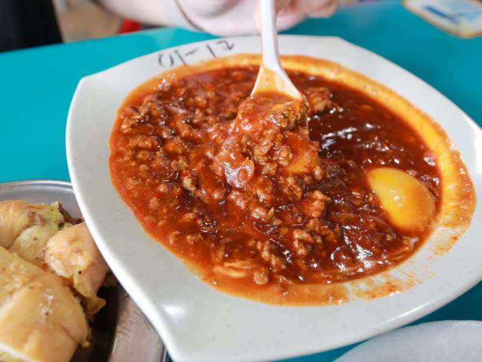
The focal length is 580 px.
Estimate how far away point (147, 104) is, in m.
0.316
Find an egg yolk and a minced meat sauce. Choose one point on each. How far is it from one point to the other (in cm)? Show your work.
Egg yolk: pixel (402, 198), depth ≈ 27.6 cm
Minced meat sauce: pixel (266, 177), depth ≈ 27.3 cm
Gap across the image ≈ 6.6 cm
Depth gap = 27.6 − 27.3 = 0.3 cm
Distance = √(gap across the image² + depth gap²) = √(6.6² + 0.3²) = 6.6 cm
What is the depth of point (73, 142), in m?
0.275
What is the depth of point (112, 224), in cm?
24.1
